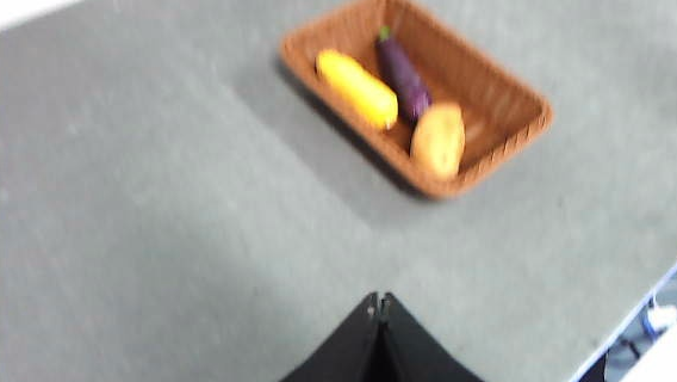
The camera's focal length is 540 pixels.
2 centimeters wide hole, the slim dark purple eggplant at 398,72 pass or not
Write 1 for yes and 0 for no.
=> 0
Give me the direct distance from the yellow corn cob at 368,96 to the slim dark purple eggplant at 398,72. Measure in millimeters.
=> 78 millimeters
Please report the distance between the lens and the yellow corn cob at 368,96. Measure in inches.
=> 24.6 inches
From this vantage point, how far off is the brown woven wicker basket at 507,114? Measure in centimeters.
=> 63.6 centimeters
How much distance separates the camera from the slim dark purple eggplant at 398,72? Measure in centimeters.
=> 68.1 centimeters
